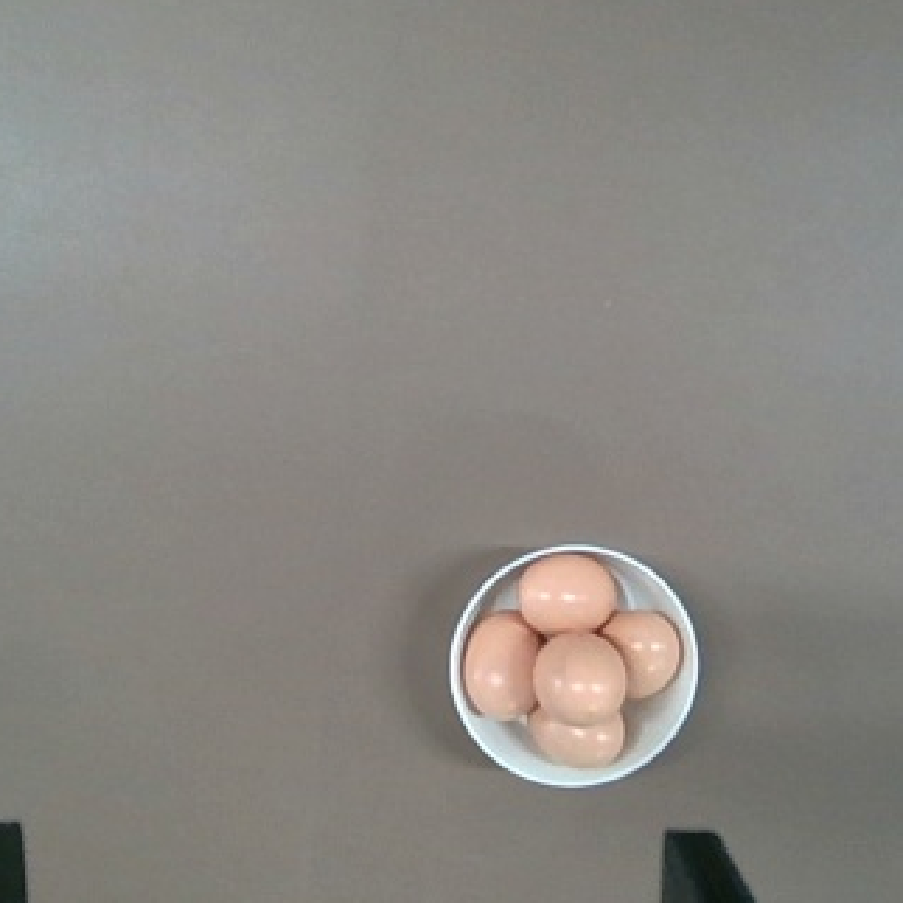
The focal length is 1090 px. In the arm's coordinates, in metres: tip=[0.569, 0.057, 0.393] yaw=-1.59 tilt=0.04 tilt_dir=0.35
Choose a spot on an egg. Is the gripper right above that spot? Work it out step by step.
Egg: at (565, 593)
Spot straight below the gripper: (406, 513)
Gap right in the picture ≈ 0.075 m
Gap up in the picture ≈ -0.033 m
Picture right, in the arm's axes = (cos(yaw), sin(yaw)) = (cos(-1.59), sin(-1.59)) = (-0.019, -1.000)
Picture up, in the arm's axes = (-sin(yaw), cos(yaw)) = (1.000, -0.019)
Move = gap right × picture right + gap up × picture up = 0.075 × (-0.019, -1.000) + (-0.033) × (1.000, -0.019) = (-0.034, -0.074) m
Goal = tip + move = (0.569, 0.057) + (-0.034, -0.074) = (0.535, -0.017) m
Distance to move = √((-0.034)² + (-0.074)²) = 0.081 m
Lined up (within 0.02 m)? 0.081 ≥ 0.02, so no
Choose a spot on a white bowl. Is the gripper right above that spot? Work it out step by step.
White bowl: at (652, 722)
Spot straight below the gripper: (406, 513)
Gap right in the picture ≈ 0.119 m
Gap up in the picture ≈ -0.100 m
Picture right, in the arm's axes = (cos(yaw), sin(yaw)) = (cos(-1.59), sin(-1.59)) = (-0.019, -1.000)
Picture up, in the arm's axes = (-sin(yaw), cos(yaw)) = (1.000, -0.019)
Move = gap right × picture right + gap up × picture up = 0.119 × (-0.019, -1.000) + (-0.100) × (1.000, -0.019) = (-0.102, -0.117) m
Goal = tip + move = (0.569, 0.057) + (-0.102, -0.117) = (0.467, -0.060) m
Distance to move = √((-0.102)² + (-0.117)²) = 0.155 m
Lined up (within 0.02 m)? 0.155 ≥ 0.02, so no
